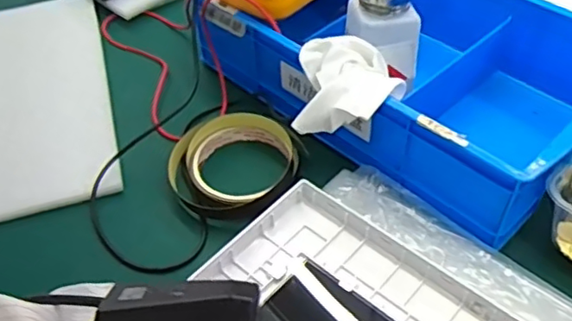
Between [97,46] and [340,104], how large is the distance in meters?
0.300

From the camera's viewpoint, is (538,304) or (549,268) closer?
(538,304)

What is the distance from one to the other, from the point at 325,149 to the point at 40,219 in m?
0.232

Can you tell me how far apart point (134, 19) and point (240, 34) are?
0.622 ft

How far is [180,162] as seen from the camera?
0.486 m

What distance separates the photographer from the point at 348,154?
0.475 metres

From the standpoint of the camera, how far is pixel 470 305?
1.268 feet

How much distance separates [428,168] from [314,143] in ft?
0.305

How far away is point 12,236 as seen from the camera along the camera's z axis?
46.7 centimetres

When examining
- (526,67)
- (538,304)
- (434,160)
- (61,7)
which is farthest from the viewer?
(61,7)

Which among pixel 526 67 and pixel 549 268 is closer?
pixel 549 268

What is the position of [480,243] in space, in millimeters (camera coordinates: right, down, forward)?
(137, 59, 421)

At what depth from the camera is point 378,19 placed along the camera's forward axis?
1.507ft

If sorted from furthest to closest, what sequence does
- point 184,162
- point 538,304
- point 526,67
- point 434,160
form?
point 526,67
point 184,162
point 434,160
point 538,304

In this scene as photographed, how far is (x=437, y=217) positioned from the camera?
432 mm

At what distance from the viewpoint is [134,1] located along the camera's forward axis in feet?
2.156

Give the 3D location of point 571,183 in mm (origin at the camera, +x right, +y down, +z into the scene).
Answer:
(212, 17, 444)

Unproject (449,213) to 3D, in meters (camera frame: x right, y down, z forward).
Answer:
(0.119, 0.039, 0.434)

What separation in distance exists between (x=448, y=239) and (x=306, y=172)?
0.123 metres

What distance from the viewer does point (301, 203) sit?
452 mm

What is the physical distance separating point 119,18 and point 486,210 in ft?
1.418

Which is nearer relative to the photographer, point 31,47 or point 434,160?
point 434,160

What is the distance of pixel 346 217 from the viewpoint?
43.2 centimetres
